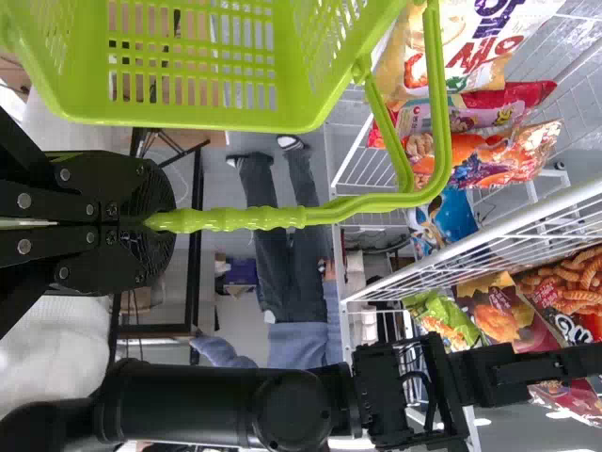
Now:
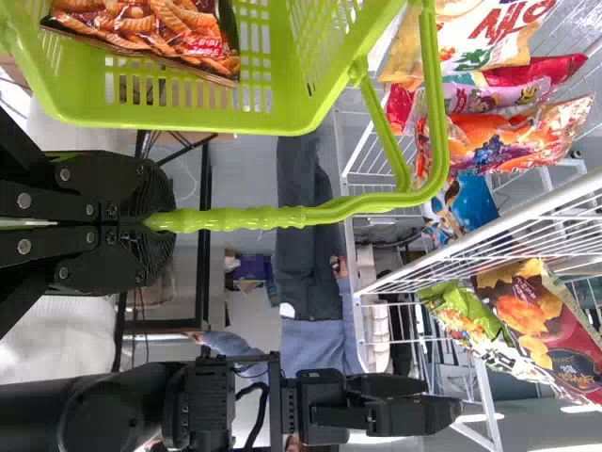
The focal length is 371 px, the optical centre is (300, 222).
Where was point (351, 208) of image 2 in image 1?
moved
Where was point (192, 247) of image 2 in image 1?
[183, 250]
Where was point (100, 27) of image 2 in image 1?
moved
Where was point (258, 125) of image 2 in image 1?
moved
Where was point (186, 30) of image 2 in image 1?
moved
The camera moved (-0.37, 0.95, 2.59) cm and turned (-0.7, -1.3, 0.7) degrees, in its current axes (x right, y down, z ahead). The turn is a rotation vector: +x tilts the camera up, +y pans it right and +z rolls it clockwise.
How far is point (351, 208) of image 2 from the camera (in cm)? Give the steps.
In image 1: it moved, so can't triangulate
Depth ≈ 19.9 cm
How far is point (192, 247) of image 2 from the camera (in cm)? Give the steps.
In image 1: (183, 250)
Lens distortion: small
With the camera's turn undone = (183, 250) rotated by (0.7, 1.3, -0.7) degrees = (193, 247)
Shift in x = 193 − 192 = 1 px, too small to triangulate
Depth ≈ 429.4 cm
